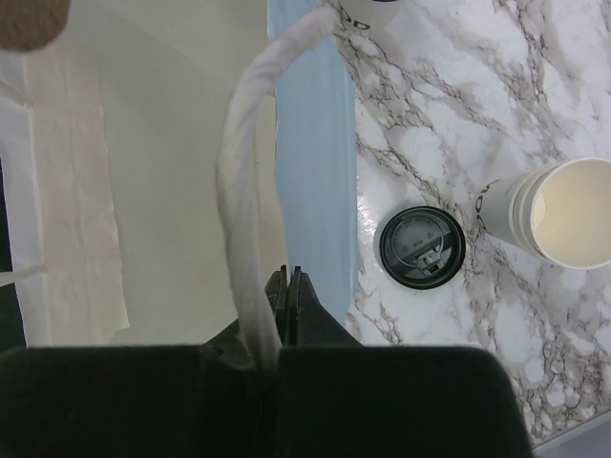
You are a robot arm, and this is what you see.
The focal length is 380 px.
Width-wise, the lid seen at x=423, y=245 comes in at 0.093m.
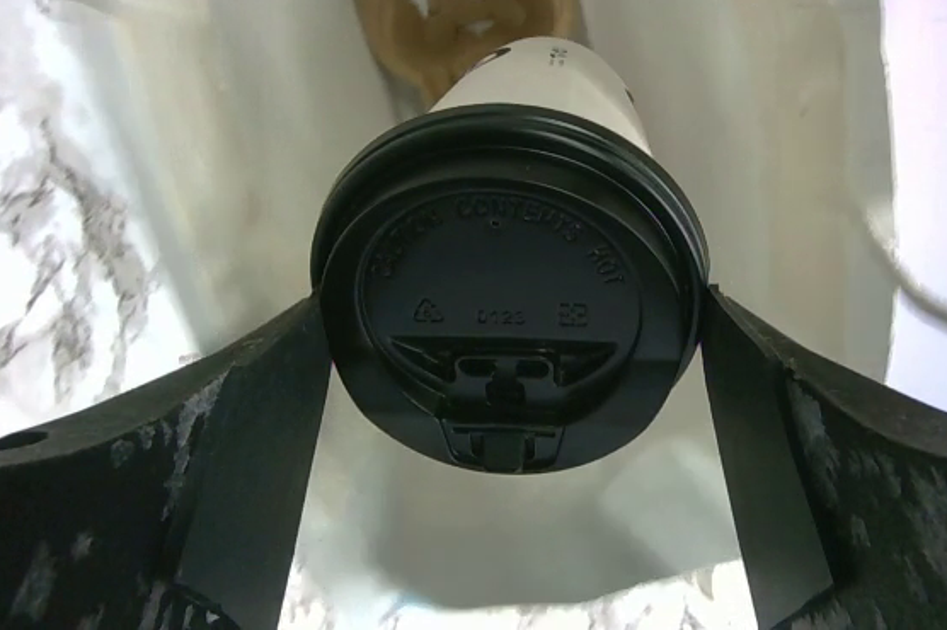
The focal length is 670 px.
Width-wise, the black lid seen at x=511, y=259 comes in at 0.081m.
